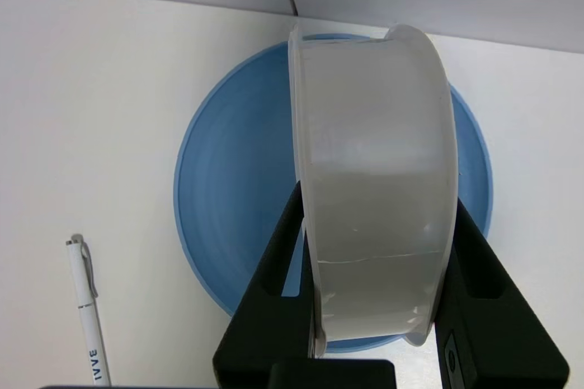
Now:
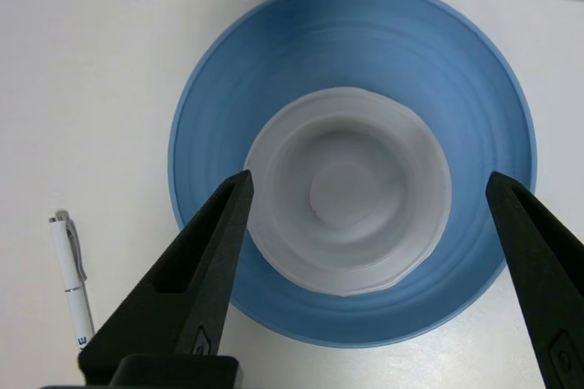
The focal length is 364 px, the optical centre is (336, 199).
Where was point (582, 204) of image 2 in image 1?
[542, 221]
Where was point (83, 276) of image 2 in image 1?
[95, 294]
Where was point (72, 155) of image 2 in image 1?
[88, 184]
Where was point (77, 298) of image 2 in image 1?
[89, 314]
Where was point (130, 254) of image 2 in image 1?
[138, 272]
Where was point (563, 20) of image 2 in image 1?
[518, 62]
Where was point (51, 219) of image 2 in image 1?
[67, 242]
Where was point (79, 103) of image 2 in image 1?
[95, 138]
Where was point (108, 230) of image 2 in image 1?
[118, 251]
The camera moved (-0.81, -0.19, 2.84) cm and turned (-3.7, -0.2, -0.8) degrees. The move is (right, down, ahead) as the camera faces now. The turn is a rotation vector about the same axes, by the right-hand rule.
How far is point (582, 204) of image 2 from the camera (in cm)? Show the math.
Match in image 1: (542, 221)
Lens distortion: small
Without the rotation = (542, 221) rotated by (3.7, 0.2, 0.8) degrees = (543, 200)
Parallax in x = 543 - 582 = -39 px
Pixels from centre = 543 - 336 = 207 px
Depth = (focal length * move right - pixels from centre * move ahead) / parallax = (364 * (-0.81) - 207 * 2.84) / (-39) = (-294.84 - 587.88) / (-39) = -882.72 / (-39) = 22.6 cm
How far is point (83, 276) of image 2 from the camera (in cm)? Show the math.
Match in image 1: (95, 294)
Lens distortion: small
Without the rotation = (95, 294) rotated by (3.7, 0.2, 0.8) degrees = (99, 266)
Parallax in x = 99 - 83 = 16 px
Pixels from centre = 99 - 336 = -237 px
Depth = (focal length * move right - pixels from centre * move ahead) / parallax = (364 * (-0.81) - (-237) * 2.84) / 16 = (-294.84 - (-673.08)) / 16 = 378.24 / 16 = 23.6 cm
